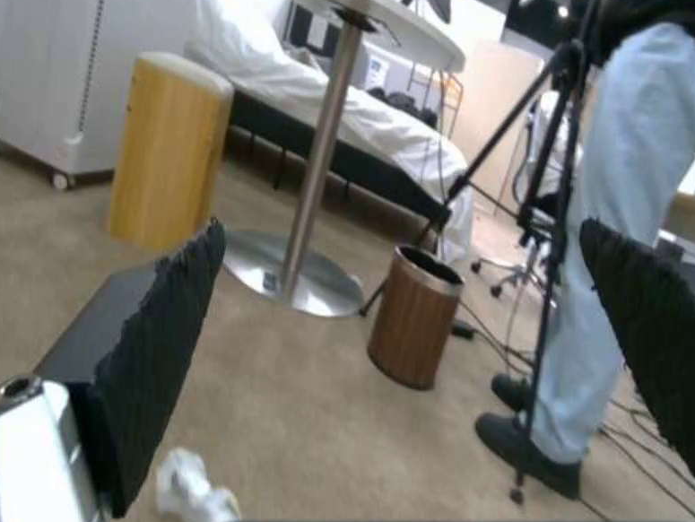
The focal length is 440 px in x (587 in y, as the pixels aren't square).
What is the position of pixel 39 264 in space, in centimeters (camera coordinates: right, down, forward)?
(-70.5, 0.4, 102.3)

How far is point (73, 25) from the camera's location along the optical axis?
127.6 centimetres

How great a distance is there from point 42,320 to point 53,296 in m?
0.086

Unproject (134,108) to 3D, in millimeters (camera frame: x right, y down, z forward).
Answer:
(-582, -313, 1197)

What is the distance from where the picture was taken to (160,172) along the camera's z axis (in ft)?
4.067

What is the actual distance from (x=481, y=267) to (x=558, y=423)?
1.922 meters

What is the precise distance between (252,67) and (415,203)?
108.9 centimetres

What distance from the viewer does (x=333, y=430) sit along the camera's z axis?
3.051 feet

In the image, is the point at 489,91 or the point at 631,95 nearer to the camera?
the point at 631,95

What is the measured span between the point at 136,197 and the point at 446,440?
3.203ft

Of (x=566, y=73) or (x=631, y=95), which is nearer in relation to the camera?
(x=631, y=95)

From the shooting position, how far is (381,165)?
2.486m

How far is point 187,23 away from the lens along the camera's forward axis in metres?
1.693

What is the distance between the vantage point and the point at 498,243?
4.325 meters

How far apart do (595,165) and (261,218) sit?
1.393 meters

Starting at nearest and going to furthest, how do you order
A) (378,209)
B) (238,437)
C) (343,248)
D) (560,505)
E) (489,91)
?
(238,437) < (560,505) < (343,248) < (378,209) < (489,91)

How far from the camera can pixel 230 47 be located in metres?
2.422

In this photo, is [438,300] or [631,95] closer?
[631,95]

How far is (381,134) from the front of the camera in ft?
7.844

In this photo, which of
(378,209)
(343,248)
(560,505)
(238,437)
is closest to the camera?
(238,437)

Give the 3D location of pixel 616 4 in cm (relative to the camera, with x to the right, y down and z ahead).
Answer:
(63.2, -45.3, 96.3)

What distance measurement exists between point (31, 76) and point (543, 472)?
1.658 m

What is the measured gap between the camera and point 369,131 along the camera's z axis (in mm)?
2398
